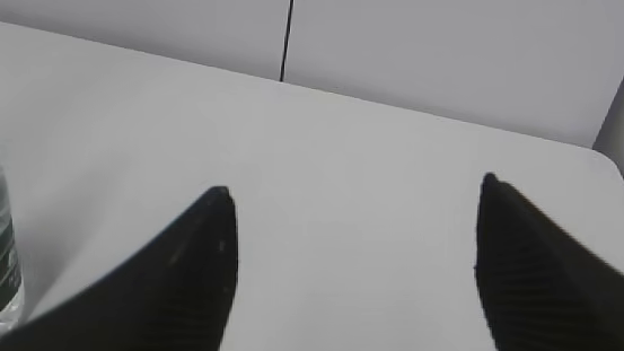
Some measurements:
the bottle seen at [8, 259] sideways correction: 7.6 in left
Camera frame vertical offset sign from the gripper axis for the bottle seen at [8, 259]: down
end effector approach offset of the bottle seen at [8, 259]: 6.0 in
